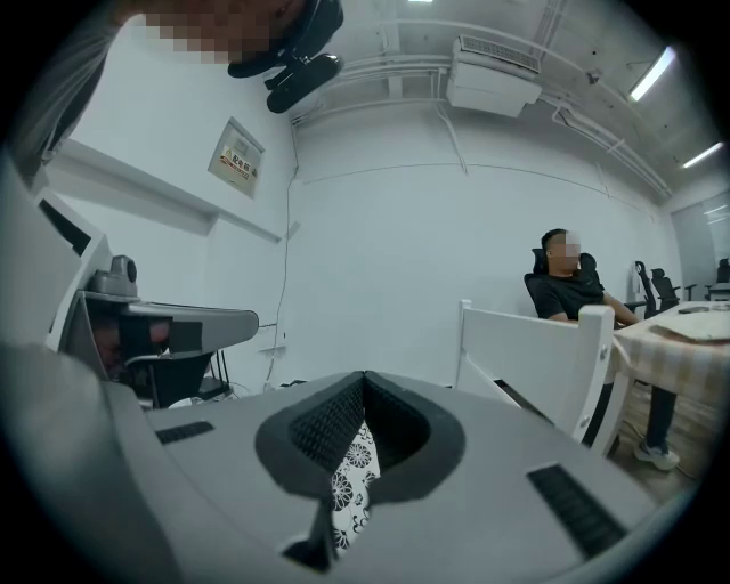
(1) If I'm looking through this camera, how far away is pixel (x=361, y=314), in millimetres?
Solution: 1395 mm from the camera.
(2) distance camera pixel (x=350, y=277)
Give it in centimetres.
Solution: I'd say 140.9 cm.
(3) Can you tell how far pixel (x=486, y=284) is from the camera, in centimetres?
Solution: Around 121.3 cm.
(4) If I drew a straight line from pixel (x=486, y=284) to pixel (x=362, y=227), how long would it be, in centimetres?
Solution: Best guess: 112.4 cm.
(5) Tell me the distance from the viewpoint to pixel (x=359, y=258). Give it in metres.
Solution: Maybe 1.396 m.
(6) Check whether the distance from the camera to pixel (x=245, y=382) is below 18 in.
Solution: no
